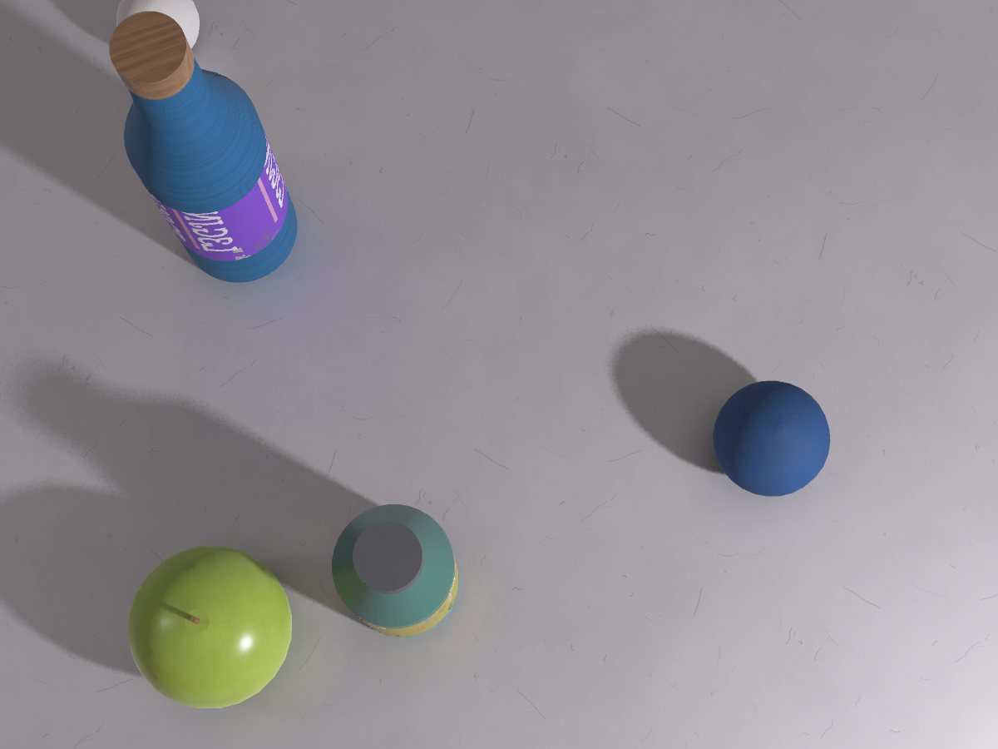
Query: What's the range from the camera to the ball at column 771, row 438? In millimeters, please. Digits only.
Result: 794
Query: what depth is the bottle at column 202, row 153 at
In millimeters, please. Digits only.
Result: 714
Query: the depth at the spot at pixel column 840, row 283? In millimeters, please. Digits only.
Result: 869
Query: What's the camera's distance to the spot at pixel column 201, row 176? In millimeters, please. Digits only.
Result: 725
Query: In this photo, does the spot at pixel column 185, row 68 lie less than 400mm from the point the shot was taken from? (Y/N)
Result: N
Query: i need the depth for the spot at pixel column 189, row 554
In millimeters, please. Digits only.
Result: 786
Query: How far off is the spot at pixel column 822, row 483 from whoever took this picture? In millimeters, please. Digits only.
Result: 846
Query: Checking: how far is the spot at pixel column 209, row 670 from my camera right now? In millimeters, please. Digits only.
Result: 763
